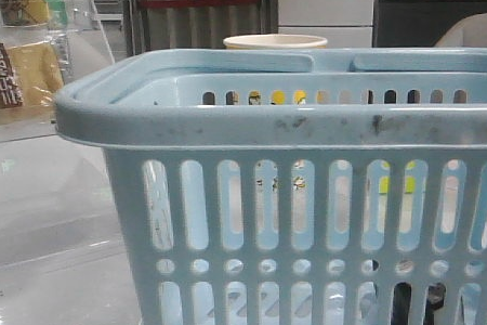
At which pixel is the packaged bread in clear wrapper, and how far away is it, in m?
(20, 83), 0.534 m
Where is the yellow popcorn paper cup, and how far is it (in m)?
(272, 41), 0.681 m
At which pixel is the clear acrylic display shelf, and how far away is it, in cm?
(25, 191), 66.5 cm
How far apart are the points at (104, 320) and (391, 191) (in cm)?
25.3
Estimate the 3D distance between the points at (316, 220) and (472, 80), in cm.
23.8
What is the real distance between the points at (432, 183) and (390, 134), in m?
0.044
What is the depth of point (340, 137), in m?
0.242
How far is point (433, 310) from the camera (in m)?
0.317
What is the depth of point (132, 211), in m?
0.287
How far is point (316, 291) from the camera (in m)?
0.304
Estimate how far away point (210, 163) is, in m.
0.269
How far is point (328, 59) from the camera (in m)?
0.448
